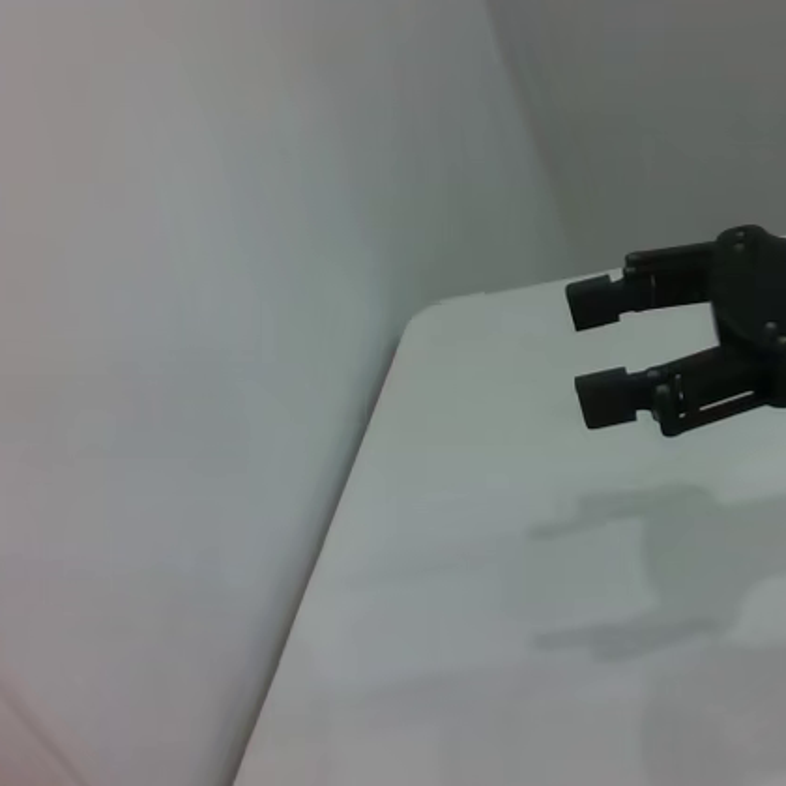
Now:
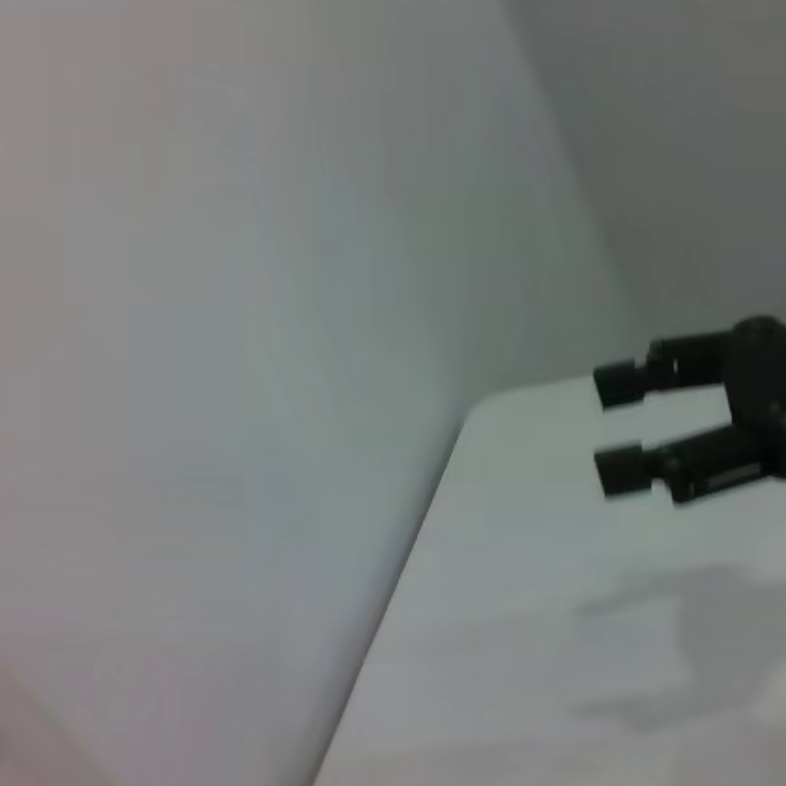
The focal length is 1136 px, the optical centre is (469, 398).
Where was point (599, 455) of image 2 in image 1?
[580, 383]
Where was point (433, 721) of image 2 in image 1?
[385, 658]
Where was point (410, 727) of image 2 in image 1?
[361, 664]
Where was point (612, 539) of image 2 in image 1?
[568, 461]
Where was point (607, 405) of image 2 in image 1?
[580, 326]
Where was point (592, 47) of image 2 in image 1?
out of view
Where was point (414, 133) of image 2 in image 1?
[343, 19]
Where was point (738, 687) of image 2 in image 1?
[709, 617]
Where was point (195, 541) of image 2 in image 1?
[122, 476]
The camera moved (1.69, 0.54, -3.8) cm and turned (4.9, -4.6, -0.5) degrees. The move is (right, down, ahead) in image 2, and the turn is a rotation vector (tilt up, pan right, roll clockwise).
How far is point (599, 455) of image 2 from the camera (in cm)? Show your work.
In image 1: (580, 383)
Lens distortion: small
With the camera's turn undone = (580, 383) rotated by (-4.9, 4.6, 0.5) degrees = (673, 482)
Shift in x = 673 - 599 = 74 px
Pixels from centre = 673 - 469 = 204 px
Depth = (focal length × move right - pixels from centre × move ahead) / shift = (1136 × 1.69 - 204 × (-3.8)) / 74 = (1919.84 - (-775.2)) / 74 = 2695.04 / 74 = 36.4 cm
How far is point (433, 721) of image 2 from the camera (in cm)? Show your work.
In image 1: (385, 658)
Lens distortion: small
With the camera's turn undone = (385, 658) rotated by (-4.9, 4.6, 0.5) degrees = (473, 761)
Shift in x = 473 - 433 = 40 px
Pixels from centre = 473 - 469 = 4 px
Depth = (focal length × move right - pixels from centre × move ahead) / shift = (1136 × 1.69 - 4 × (-3.8)) / 40 = (1919.84 - (-15.2)) / 40 = 1935.04 / 40 = 48.4 cm
